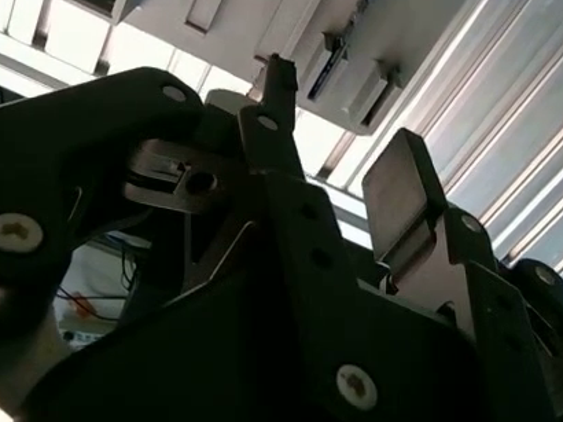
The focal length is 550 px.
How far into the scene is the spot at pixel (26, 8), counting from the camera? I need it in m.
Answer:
About 0.317 meters.
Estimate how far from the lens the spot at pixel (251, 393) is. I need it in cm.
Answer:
About 6.9 centimeters.
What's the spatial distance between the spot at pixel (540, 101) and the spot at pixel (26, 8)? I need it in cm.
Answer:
About 31.8 centimeters.
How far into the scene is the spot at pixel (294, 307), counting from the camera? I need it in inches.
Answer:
About 3.0 inches.
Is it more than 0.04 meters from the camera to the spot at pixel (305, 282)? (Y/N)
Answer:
Y.
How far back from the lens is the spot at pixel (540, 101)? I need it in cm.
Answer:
About 32.8 centimeters.
